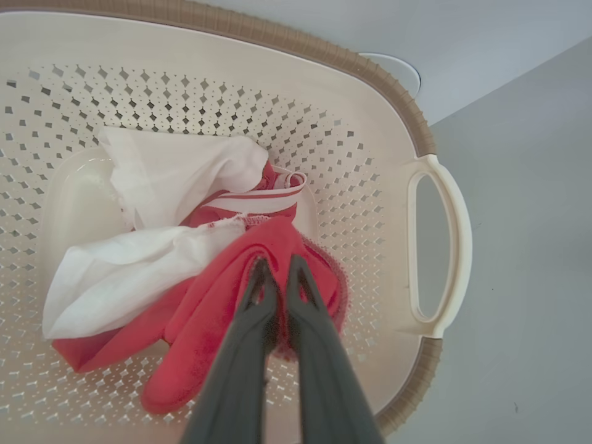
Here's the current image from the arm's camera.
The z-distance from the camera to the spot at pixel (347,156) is 223 mm.
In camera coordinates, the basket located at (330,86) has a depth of 209 mm.
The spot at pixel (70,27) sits 173 mm from the camera.
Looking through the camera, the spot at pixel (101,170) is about 271 mm away.
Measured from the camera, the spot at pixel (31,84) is 206 mm away.
